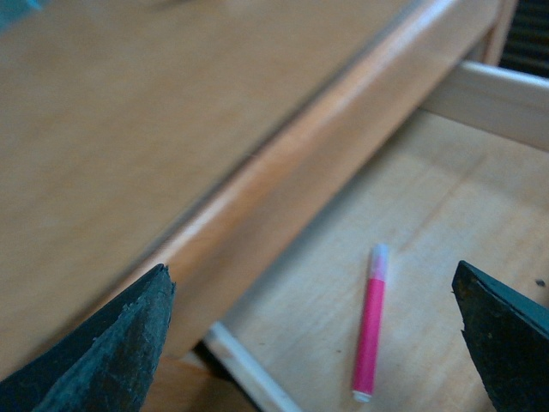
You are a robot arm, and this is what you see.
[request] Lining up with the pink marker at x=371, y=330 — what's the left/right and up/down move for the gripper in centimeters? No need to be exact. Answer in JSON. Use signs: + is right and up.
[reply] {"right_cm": 7, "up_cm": -16}
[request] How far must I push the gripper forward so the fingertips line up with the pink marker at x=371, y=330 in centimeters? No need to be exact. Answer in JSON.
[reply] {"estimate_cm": 12}
